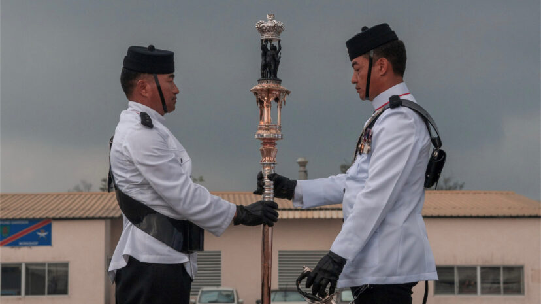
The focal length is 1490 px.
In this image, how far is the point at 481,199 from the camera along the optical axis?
4839cm

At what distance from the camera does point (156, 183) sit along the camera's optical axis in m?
8.22

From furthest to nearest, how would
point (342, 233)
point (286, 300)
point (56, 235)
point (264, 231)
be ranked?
point (56, 235) → point (286, 300) → point (264, 231) → point (342, 233)

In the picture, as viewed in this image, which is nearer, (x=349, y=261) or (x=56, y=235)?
(x=349, y=261)

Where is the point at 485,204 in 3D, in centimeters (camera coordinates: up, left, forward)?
(-165, -669, 4643)

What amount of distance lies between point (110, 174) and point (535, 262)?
36.4 m

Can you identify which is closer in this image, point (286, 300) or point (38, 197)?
point (286, 300)

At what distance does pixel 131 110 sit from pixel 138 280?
1049 millimetres

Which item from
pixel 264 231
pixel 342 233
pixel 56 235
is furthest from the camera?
pixel 56 235

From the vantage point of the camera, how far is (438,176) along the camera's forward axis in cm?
823

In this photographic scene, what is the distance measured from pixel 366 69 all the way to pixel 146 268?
1.66 meters

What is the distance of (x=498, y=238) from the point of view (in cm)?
4393

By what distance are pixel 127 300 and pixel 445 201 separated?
129ft

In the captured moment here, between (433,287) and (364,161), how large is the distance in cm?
3661

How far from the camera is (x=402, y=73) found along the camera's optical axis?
330 inches

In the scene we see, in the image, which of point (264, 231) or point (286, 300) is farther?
point (286, 300)

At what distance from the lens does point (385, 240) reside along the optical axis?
7.84 meters

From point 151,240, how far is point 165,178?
0.37 meters

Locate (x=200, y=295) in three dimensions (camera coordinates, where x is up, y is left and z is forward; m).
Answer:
(-3.65, 1.78, 37.83)

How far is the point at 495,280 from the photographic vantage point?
4430cm

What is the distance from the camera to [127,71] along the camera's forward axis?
887 centimetres

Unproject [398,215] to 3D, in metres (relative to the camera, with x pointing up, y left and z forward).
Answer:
(-0.34, -0.68, 7.90)

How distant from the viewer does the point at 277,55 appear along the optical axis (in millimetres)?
10234
